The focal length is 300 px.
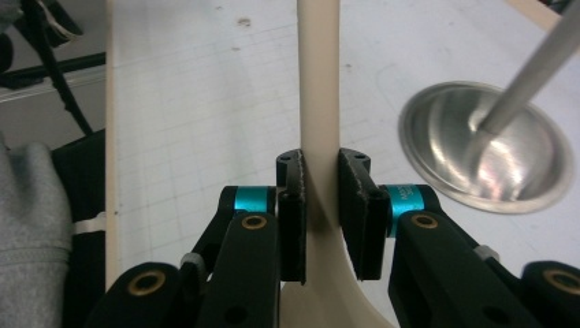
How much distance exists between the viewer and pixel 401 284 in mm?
69

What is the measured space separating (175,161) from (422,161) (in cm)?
22.2

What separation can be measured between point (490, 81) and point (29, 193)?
1.547ft

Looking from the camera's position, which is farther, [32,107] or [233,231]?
[32,107]

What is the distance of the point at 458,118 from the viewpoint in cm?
27.8

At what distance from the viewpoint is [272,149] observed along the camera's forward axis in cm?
27.7

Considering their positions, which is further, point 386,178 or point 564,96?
point 564,96

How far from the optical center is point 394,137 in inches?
10.97

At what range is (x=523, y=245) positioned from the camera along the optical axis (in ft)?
0.72

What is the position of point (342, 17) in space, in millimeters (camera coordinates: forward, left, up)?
(385, -69, 192)

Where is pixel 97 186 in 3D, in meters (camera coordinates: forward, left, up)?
(0.300, 0.195, -0.023)

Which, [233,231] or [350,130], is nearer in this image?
[233,231]

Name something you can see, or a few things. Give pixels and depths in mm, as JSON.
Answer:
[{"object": "pale handle", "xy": [319, 75], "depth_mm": 95}]

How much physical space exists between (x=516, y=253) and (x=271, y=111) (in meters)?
0.24

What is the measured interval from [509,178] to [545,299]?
0.773 feet

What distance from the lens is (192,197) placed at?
25.4 centimetres

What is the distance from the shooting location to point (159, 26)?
394 mm

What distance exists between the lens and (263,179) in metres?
0.26
